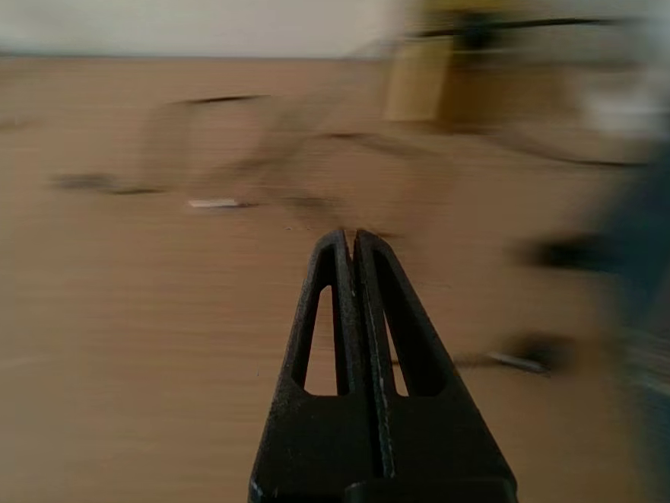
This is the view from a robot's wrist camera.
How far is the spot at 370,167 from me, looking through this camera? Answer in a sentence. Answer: The estimated depth of the spot at 370,167 from the camera is 511 mm.
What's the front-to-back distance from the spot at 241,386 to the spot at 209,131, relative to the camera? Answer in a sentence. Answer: The distance from the camera to the spot at 209,131 exceeds that to the spot at 241,386 by 140 mm.
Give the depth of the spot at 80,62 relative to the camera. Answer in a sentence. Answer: The depth of the spot at 80,62 is 588 mm.
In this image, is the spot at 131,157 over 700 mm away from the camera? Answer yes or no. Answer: no
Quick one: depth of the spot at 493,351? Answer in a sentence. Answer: The distance from the camera to the spot at 493,351 comes out to 416 mm.
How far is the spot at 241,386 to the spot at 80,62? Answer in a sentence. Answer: In the real scene, the spot at 241,386 and the spot at 80,62 are separated by 459 mm, point to point.
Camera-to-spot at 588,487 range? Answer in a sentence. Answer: In this image, the depth of the spot at 588,487 is roughly 364 mm.
